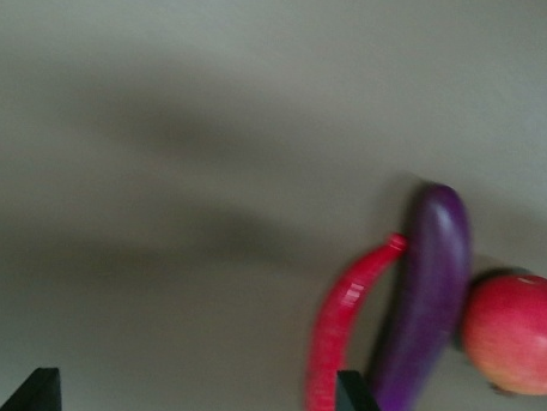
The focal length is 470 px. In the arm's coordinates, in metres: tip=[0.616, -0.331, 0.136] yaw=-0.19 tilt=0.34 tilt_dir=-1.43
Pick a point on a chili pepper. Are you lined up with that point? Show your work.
Chili pepper: at (346, 297)
Spot straight below the gripper: (186, 213)
Gap right in the picture: about 0.108 m
Gap up in the picture: about -0.067 m
Picture right, in the arm's axes = (cos(yaw), sin(yaw)) = (cos(-0.19), sin(-0.19)) = (0.982, -0.189)
Picture up, in the arm's axes = (-sin(yaw), cos(yaw)) = (0.189, 0.982)
Move = gap right * picture right + gap up * picture up = 0.108 * (0.982, -0.189) + (-0.067) * (0.189, 0.982) = (0.093, -0.086) m
Target = tip + move = (0.616, -0.331) + (0.093, -0.086) = (0.709, -0.417) m
Length of the move = sqrt(0.093^2 + (-0.086)^2) = 0.127 m
Lined up (within 0.02 m)? 0.127 >= 0.02, so no
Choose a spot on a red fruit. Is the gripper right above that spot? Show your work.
Red fruit: at (527, 331)
Spot straight below the gripper: (186, 213)
Gap right in the picture: about 0.221 m
Gap up in the picture: about -0.080 m
Picture right, in the arm's axes = (cos(yaw), sin(yaw)) = (cos(-0.19), sin(-0.19)) = (0.982, -0.189)
Picture up, in the arm's axes = (-sin(yaw), cos(yaw)) = (0.189, 0.982)
Move = gap right * picture right + gap up * picture up = 0.221 * (0.982, -0.189) + (-0.080) * (0.189, 0.982) = (0.202, -0.120) m
Target = tip + move = (0.616, -0.331) + (0.202, -0.120) = (0.818, -0.451) m
Length of the move = sqrt(0.202^2 + (-0.120)^2) = 0.235 m
Lined up (within 0.02 m)? 0.235 >= 0.02, so no
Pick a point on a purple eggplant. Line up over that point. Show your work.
Purple eggplant: at (438, 253)
Spot straight below the gripper: (186, 213)
Gap right in the picture: about 0.156 m
Gap up in the picture: about -0.024 m
Picture right, in the arm's axes = (cos(yaw), sin(yaw)) = (cos(-0.19), sin(-0.19)) = (0.982, -0.189)
Picture up, in the arm's axes = (-sin(yaw), cos(yaw)) = (0.189, 0.982)
Move = gap right * picture right + gap up * picture up = 0.156 * (0.982, -0.189) + (-0.024) * (0.189, 0.982) = (0.149, -0.053) m
Target = tip + move = (0.616, -0.331) + (0.149, -0.053) = (0.765, -0.384) m
Length of the move = sqrt(0.149^2 + (-0.053)^2) = 0.158 m
Lined up before moving (within 0.02 m)? 0.158 >= 0.02, so no
